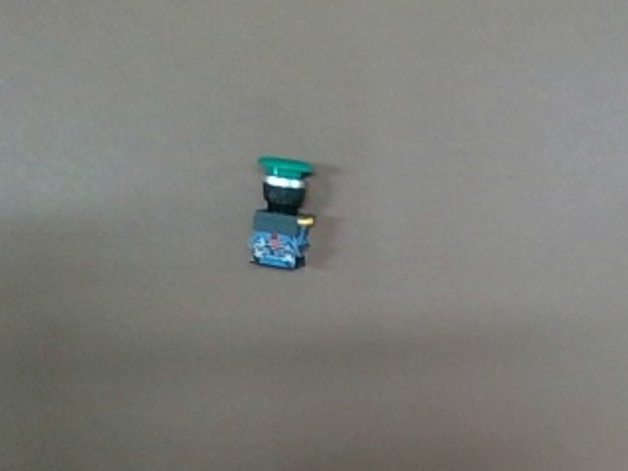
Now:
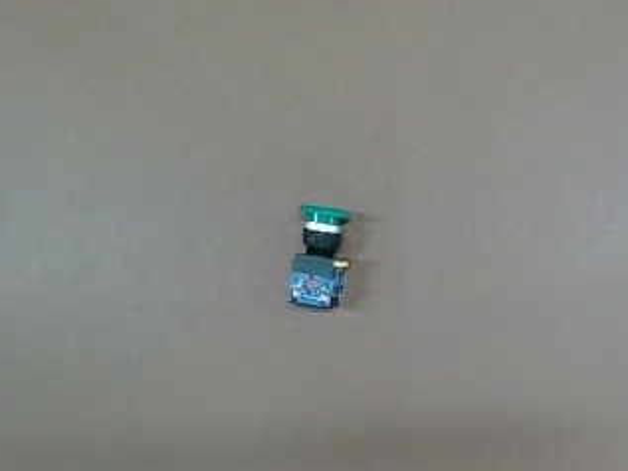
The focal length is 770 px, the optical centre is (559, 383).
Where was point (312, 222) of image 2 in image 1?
[272, 177]
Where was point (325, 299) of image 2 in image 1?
[290, 259]
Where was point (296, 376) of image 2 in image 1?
[262, 339]
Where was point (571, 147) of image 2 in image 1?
[550, 92]
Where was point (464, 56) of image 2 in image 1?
out of view
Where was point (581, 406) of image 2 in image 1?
[562, 368]
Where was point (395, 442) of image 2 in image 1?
[369, 406]
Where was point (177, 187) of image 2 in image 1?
[123, 135]
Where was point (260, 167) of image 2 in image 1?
[213, 113]
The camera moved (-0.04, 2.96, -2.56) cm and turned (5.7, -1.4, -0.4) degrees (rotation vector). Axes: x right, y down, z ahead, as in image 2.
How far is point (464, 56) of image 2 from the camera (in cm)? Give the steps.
Same point in image 1: out of view, so can't triangulate
Depth by eye ≈ 60.1 cm
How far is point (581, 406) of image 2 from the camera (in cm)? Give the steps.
Same point in image 1: (562, 368)
Lens distortion: small
Corrected for the turn = (562, 368) rotated by (-5.7, 1.4, 0.4) degrees = (581, 445)
Disparity in y = 445 - 406 = 39 px
Pixels from centre = 445 - 383 = 62 px
Depth = (focal length * move down - pixels from centre * move ahead) / disparity = (770 * 2.96 - 62 * (-2.56)) / 39 = (2279.2 - (-158.72)) / 39 = 2437.92 / 39 = 62.5 cm
